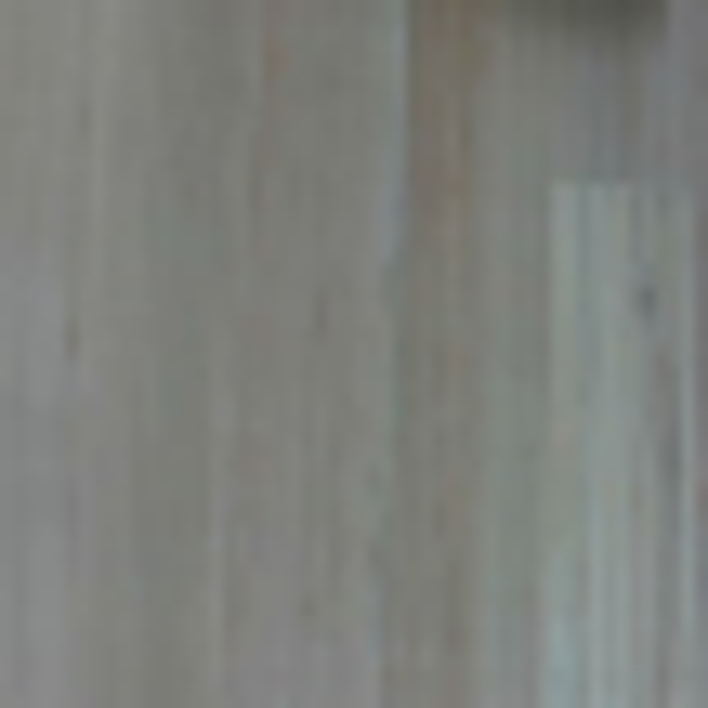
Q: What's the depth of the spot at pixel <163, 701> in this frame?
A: Judging by eye, the spot at pixel <163, 701> is 33.9 cm from the camera.
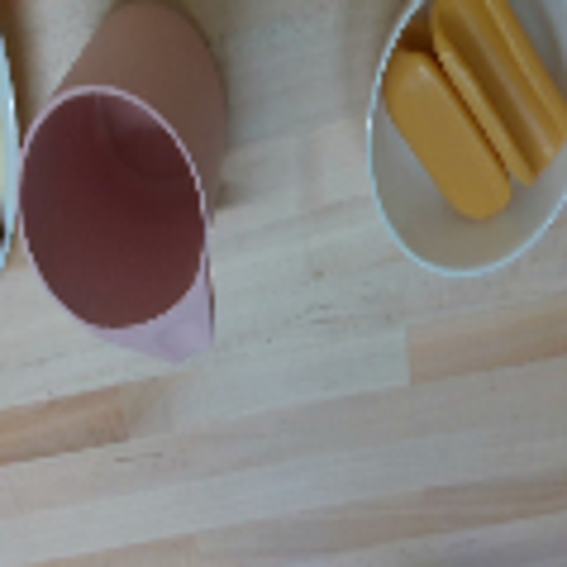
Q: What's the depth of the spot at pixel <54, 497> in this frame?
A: Judging by eye, the spot at pixel <54, 497> is 43.7 cm from the camera.
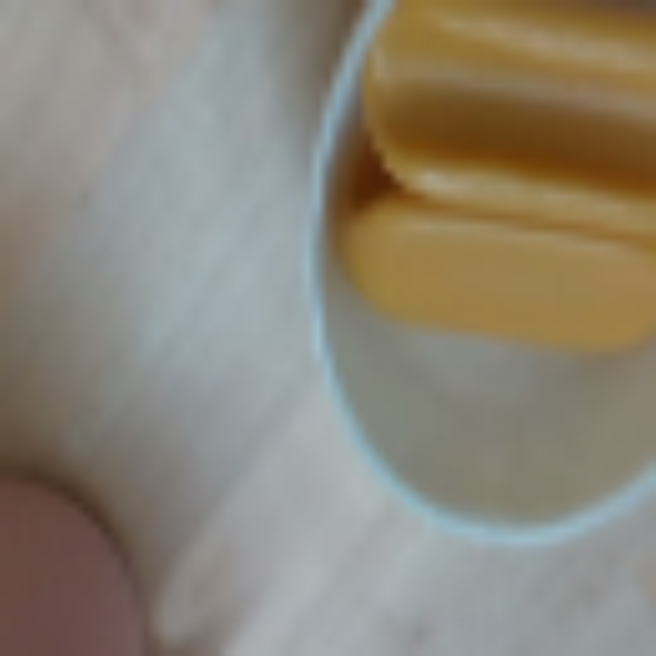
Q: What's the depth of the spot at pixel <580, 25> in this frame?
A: Judging by eye, the spot at pixel <580, 25> is 27.6 cm from the camera.
